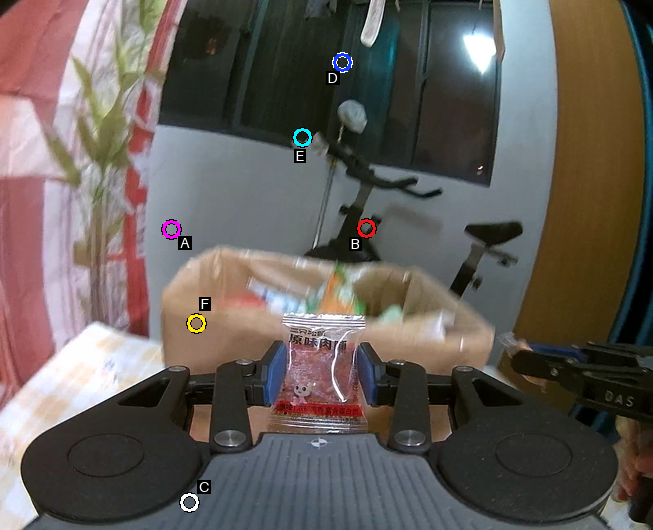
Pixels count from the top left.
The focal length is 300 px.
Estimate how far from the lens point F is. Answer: 0.21 m.
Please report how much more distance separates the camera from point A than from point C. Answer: 1.02 m.
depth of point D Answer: 1.64 m.
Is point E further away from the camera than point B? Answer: Yes.
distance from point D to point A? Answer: 1.54 m.
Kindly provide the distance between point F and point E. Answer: 1.66 m.
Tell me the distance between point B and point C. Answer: 1.39 m.
